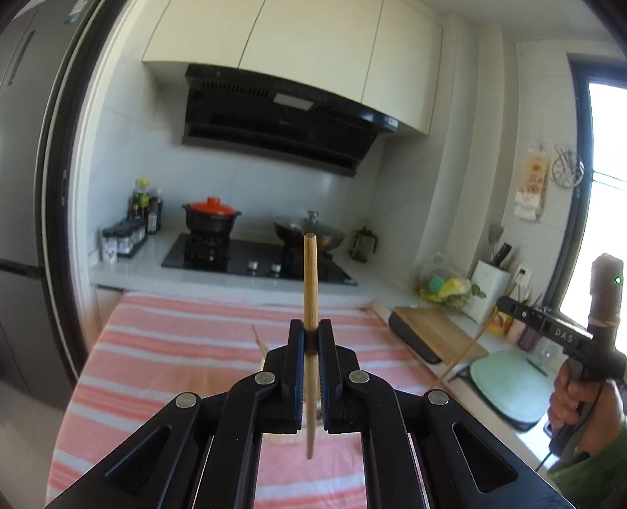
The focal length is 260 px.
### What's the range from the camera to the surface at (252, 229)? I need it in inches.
approximately 51.0 inches

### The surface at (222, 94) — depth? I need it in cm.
approximately 84.0 centimetres

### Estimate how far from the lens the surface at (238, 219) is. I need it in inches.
approximately 49.4 inches

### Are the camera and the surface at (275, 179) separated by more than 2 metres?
no

